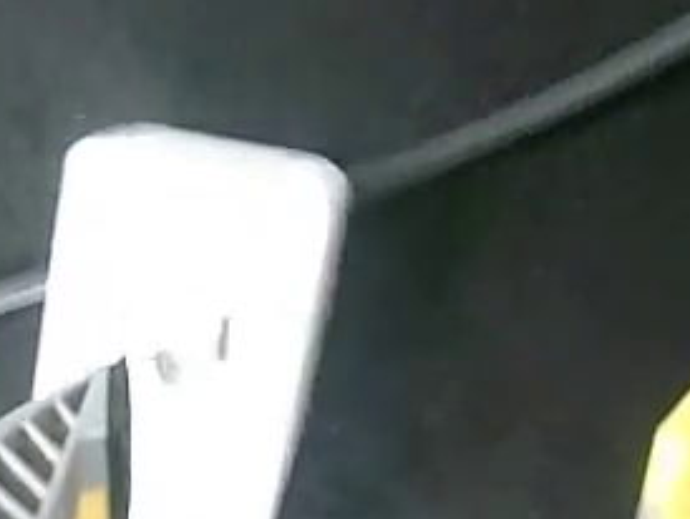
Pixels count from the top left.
[INFO] proximity winner point column 414, row 449 vs point column 51, row 437: Point column 51, row 437
[INFO] point column 504, row 205 depth: 14.3 cm
[INFO] point column 333, row 59 depth from viewpoint: 14.5 cm
[INFO] point column 676, row 134 distance from viewpoint: 14.0 cm
